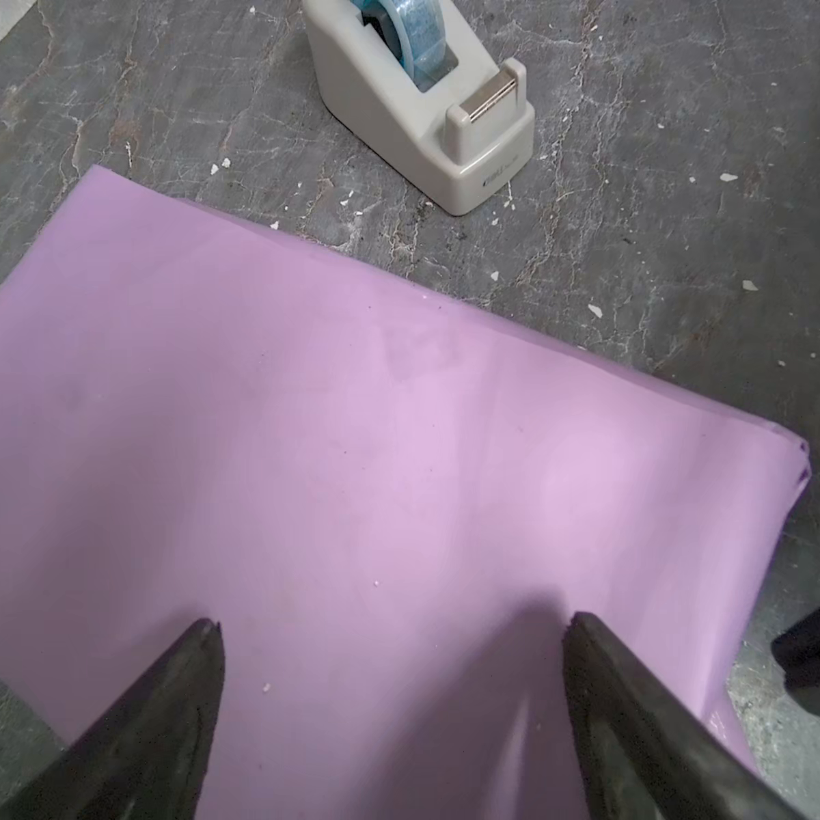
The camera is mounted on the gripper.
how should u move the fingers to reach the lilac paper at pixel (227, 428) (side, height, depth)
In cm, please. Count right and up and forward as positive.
[-4.2, 2.6, 4.1]

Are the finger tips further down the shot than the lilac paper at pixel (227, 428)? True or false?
True.

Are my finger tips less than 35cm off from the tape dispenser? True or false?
True.

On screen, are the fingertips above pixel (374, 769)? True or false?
True.

